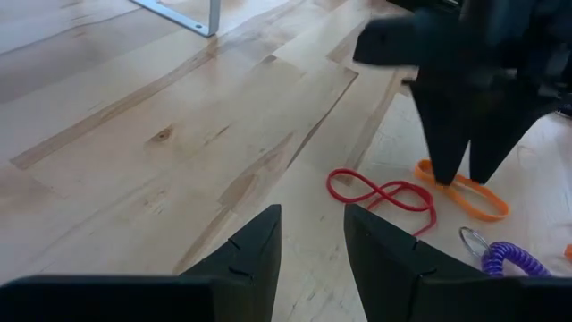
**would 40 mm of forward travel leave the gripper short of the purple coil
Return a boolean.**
true

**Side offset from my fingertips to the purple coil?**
right by 128 mm

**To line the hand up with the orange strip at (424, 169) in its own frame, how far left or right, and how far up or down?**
right by 100 mm, then down by 29 mm

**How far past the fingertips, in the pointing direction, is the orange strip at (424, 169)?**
approx. 123 mm

